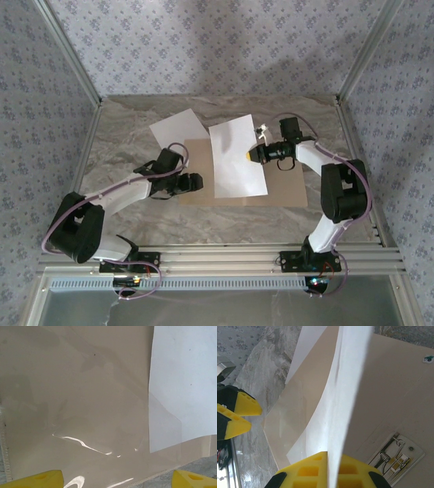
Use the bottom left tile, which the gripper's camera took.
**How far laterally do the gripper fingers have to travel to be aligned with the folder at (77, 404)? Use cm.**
left by 3.3

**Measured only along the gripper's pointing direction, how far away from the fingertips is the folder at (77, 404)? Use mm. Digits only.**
53

